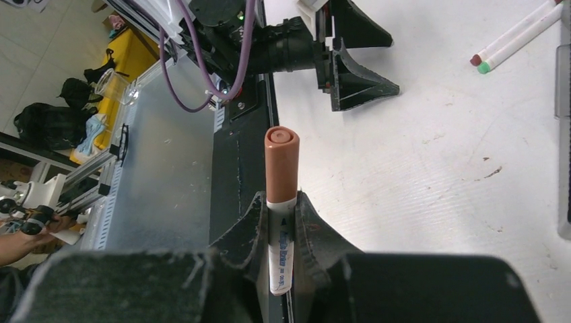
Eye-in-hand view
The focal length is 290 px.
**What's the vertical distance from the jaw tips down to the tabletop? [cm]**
About 20.6 cm.

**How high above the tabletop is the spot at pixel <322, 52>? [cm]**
About 10.7 cm.

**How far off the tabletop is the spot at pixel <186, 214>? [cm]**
About 0.0 cm.

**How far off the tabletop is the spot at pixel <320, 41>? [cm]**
About 12.0 cm.

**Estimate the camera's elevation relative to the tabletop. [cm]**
About 32.2 cm.

